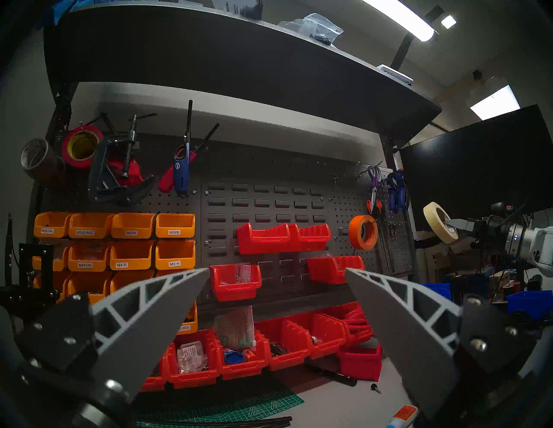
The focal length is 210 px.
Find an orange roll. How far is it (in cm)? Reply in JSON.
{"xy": [360, 233], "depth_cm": 67.4}
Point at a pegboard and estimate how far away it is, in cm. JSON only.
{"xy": [338, 215], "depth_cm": 80.9}
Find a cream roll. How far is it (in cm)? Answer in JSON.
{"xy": [432, 223], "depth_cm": 47.9}
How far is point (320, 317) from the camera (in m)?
0.58
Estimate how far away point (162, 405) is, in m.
0.38
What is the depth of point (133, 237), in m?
0.46
